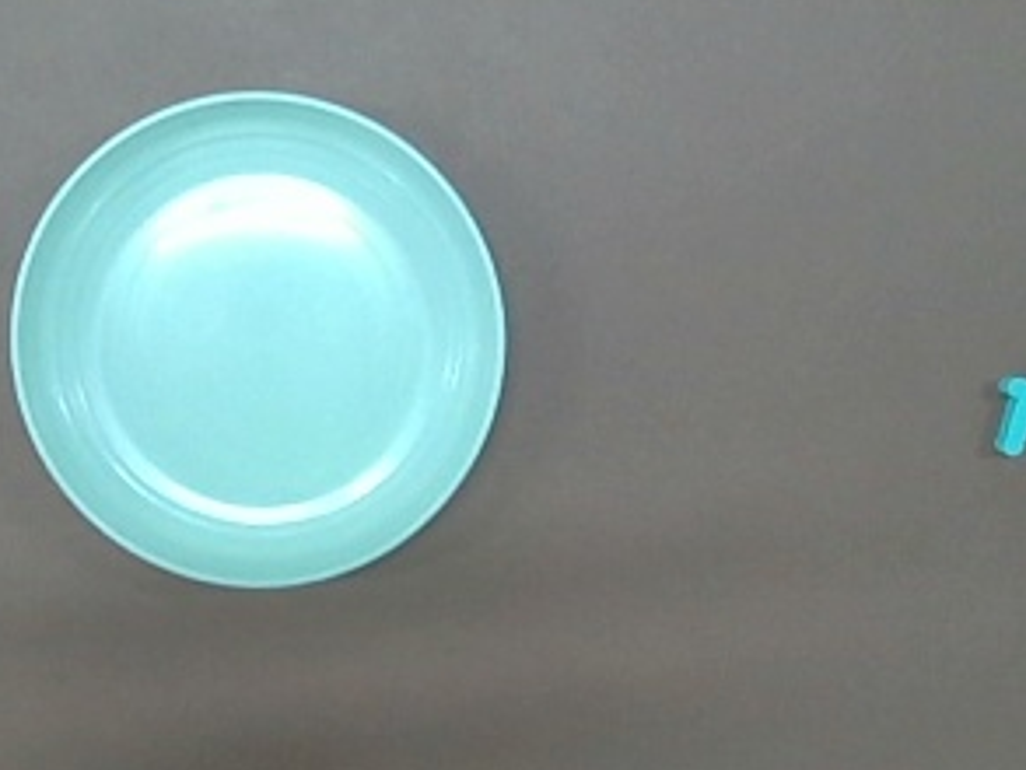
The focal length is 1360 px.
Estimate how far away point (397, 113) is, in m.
0.555
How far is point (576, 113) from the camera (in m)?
0.556
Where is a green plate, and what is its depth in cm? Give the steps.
Location: (260, 341)
Edges: (259, 92), (259, 589)
Apparent size = 589 - 92 = 497 px
Physical size: about 19.9 cm
Depth = focal length * physical size / apparent size = 1360 * 19.9 / 497 = 54.5 cm
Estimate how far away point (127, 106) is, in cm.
55.2
